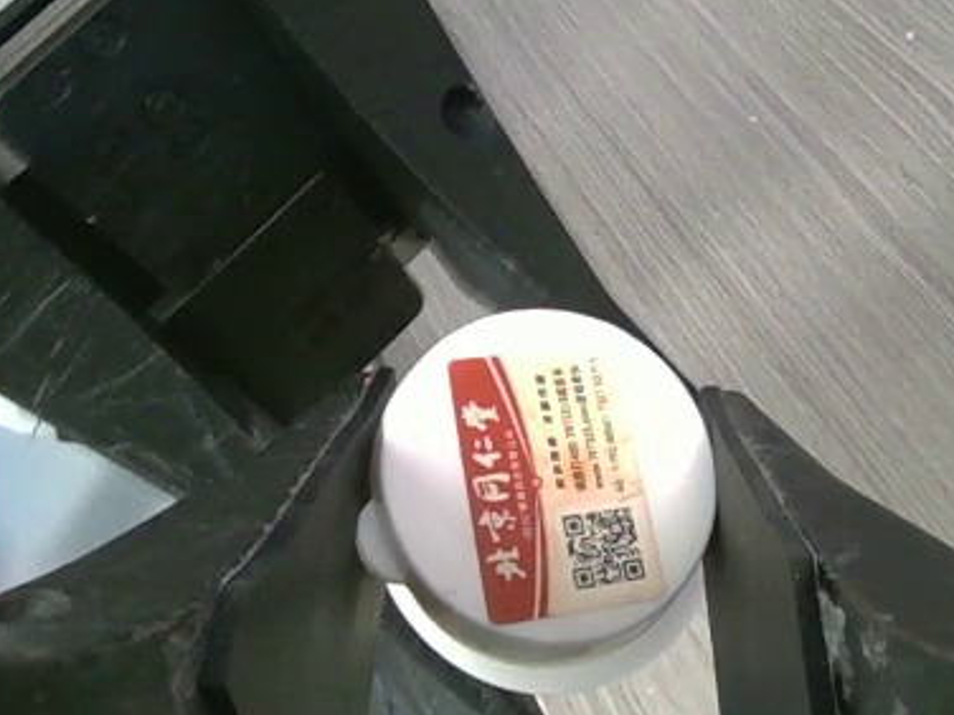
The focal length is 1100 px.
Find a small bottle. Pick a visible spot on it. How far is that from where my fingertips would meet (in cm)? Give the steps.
Where the fingertips would meet: pixel (542, 404), depth ≈ 14.9 cm
Small bottle: pixel (539, 515), depth ≈ 12.1 cm
Ahead = object depth - fingertip depth = 12.1 - 14.9 = -2.8 cm
Right of the fingertips ≈ 0.0 cm
Down from the fingertips ≈ 0.9 cm
Distance = √(ahead² + right² + down²) = √((-2.8)² + 0.0² + 0.9²) = 2.9 cm
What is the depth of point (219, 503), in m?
0.097
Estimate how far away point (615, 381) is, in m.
0.129
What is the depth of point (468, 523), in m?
0.120
